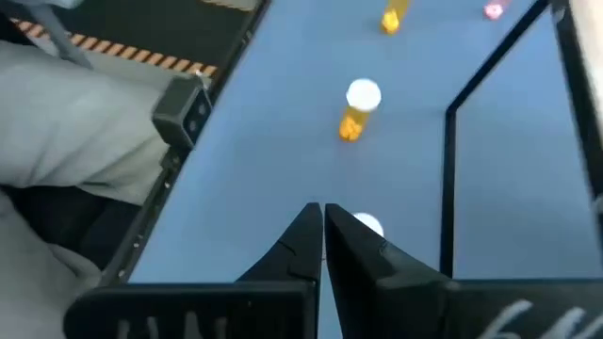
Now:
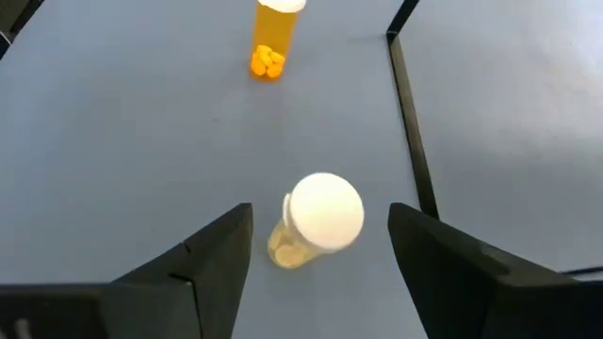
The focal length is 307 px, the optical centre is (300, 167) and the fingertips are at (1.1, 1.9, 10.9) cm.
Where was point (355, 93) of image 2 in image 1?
[410, 156]
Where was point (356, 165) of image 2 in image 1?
[397, 204]
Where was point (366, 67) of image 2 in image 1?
[423, 137]
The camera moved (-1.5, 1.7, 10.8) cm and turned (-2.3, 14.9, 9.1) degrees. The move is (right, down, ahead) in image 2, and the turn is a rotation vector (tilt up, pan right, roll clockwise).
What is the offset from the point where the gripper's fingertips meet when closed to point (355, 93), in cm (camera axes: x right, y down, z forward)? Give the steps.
Match in image 1: (410, 156)
Lens distortion: small
Without the rotation = (410, 156) rotated by (2.3, -14.9, -9.1) degrees = (322, 134)
Disparity in y = 134 − 93 = 41 px
Pixels from centre = 134 − 167 = -33 px
Depth = (focal length × move down − pixels from centre × move ahead) / disparity = (307 × 1.7 − (-33) × 10.8) / 41 = (521.9 − (-356.4)) / 41 = 878.3 / 41 = 21.4 cm
Right of the camera = (x − centre x) × depth / focal length = (355 − 300) × 21.4 / 307 = 3.8 cm
Down from the camera = (y − centre y) × depth / focal length = (93 − 167) × 21.4 / 307 = -5.2 cm
Offset = (right, down, depth) − fingertips = (3.8, -5.2, 21.4) − (1.1, 1.9, 10.9) = (2.7, -7.1, 10.5) cm
Is that point where the fingertips would close? no
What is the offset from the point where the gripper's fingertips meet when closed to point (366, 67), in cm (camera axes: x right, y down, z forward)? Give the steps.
Match in image 1: (423, 137)
Lens distortion: small
Without the rotation = (423, 137) rotated by (2.3, -14.9, -9.1) degrees = (331, 115)
Disparity in y = 115 − 67 = 48 px
Pixels from centre = 115 − 167 = -52 px
Depth = (focal length × move down − pixels from centre × move ahead) / disparity = (307 × 1.7 − (-52) × 10.8) / 48 = (521.9 − (-561.6)) / 48 = 1083.5 / 48 = 22.6 cm
Right of the camera = (x − centre x) × depth / focal length = (366 − 300) × 22.6 / 307 = 4.9 cm
Down from the camera = (y − centre y) × depth / focal length = (67 − 167) × 22.6 / 307 = -7.4 cm
Offset = (right, down, depth) − fingertips = (4.9, -7.4, 22.6) − (1.1, 1.9, 10.9) = (3.8, -9.3, 11.7) cm
Is that point where the fingertips would close? no
